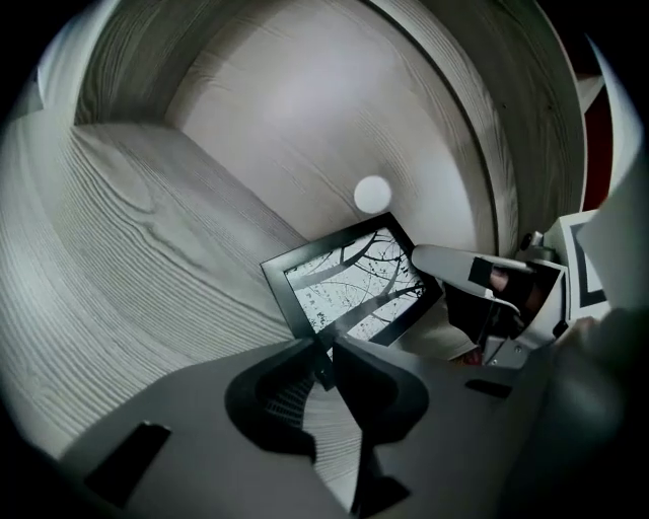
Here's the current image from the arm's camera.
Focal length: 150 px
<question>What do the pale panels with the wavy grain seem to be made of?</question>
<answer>They seem to be made of wood or a wood-look laminate.</answer>
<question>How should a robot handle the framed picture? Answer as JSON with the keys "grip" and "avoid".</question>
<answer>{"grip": "hold it gently but firmly by the border", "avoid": "pressing on the picture area or twisting the frame"}</answer>
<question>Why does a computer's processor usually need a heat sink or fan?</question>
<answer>It gives off heat as it works, and the cooling keeps it from overheating and slowing down.</answer>
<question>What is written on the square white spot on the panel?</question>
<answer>The spot is round, and no writing is visible on it.</answer>
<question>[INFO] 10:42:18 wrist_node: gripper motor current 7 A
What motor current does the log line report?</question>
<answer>7 A</answer>
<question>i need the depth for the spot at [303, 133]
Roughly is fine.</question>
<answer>6 inches</answer>
